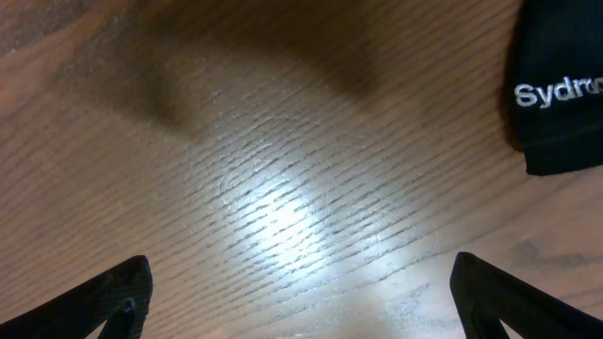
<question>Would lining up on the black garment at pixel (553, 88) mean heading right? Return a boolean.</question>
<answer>true</answer>
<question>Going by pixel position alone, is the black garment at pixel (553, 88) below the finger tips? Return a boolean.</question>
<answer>False.</answer>
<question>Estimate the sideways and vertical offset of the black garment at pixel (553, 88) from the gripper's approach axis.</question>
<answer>Move the gripper 10.0 centimeters right and 5.0 centimeters up.</answer>
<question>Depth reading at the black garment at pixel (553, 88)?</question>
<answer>It's roughly 12.0 centimeters from the lens.</answer>
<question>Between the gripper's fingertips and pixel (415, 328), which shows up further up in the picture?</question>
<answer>The gripper's fingertips are further up in the picture.</answer>
